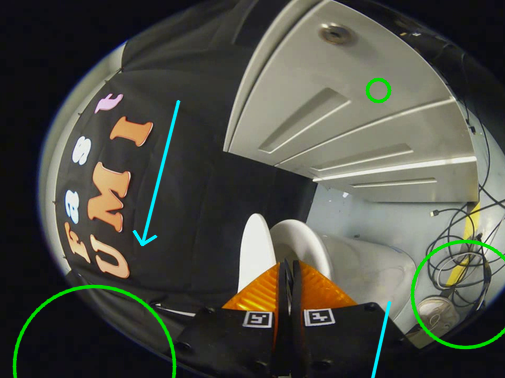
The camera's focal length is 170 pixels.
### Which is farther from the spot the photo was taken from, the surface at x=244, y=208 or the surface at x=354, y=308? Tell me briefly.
Probably the surface at x=244, y=208.

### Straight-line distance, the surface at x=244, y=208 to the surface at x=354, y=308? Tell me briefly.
~101.2 cm

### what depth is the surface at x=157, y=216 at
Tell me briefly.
Roughly 91.7 cm from the viewpoint.

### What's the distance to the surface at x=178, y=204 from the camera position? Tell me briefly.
Approximately 94.9 cm.

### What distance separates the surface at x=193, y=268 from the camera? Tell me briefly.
That's 102.4 cm.

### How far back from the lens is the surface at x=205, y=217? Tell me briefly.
Estimated at 100.1 cm.

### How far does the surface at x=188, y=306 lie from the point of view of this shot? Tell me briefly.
Roughly 98.4 cm.

